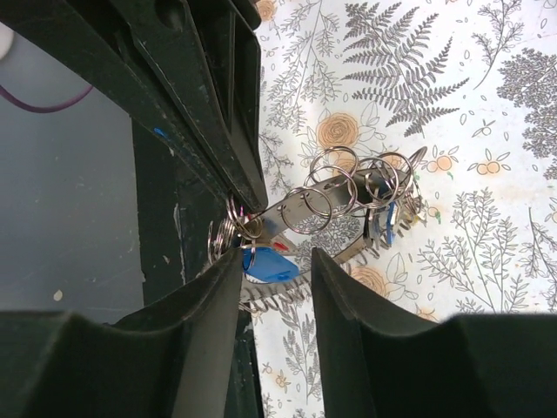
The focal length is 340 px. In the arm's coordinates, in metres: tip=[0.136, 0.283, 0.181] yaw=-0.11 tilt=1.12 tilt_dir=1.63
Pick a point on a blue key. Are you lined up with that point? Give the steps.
Blue key: pixel (271, 267)
Where the gripper would land if lowered vertically: (282, 258)
Gap right in the picture ≈ -0.008 m
Gap up in the picture ≈ -0.004 m
Picture right, in the arm's axes = (cos(yaw), sin(yaw)) = (cos(-0.11), sin(-0.11)) = (0.994, -0.110)
Picture up, in the arm's axes = (-sin(yaw), cos(yaw)) = (0.110, 0.994)
Move = gap right × picture right + gap up × picture up = -0.008 × (0.994, -0.110) + (-0.004) × (0.110, 0.994) = (-0.008, -0.003) m
Goal = tip + move = (0.136, 0.283) + (-0.008, -0.003) = (0.128, 0.280) m
Distance to move = √((-0.008)² + (-0.003)²) = 0.009 m
Lined up (within 0.02 m)? 0.009 < 0.02, so yes
